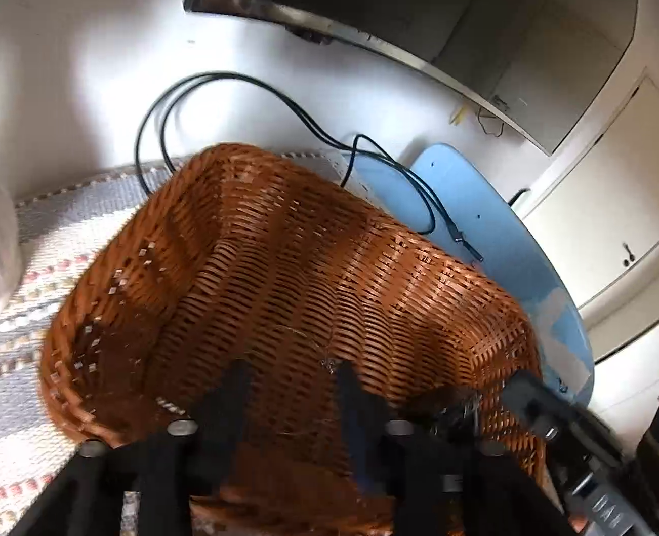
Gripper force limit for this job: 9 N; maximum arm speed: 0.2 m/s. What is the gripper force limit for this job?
9 N
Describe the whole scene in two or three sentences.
A brown woven wicker basket sits on a striped, multicoloured cloth, with dark gripper fingers reaching over it from the bottom of the view. Behind it are a looped black cable, a light blue rounded panel with worn patches, and a white wall. A dark screen hangs at the top, and a pale door or cabinet is on the right.
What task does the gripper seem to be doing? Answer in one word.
Unclear
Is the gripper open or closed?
It looks open.
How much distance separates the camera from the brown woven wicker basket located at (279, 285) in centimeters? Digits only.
20.1
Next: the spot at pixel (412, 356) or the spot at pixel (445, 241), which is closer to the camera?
spot at pixel (412, 356)
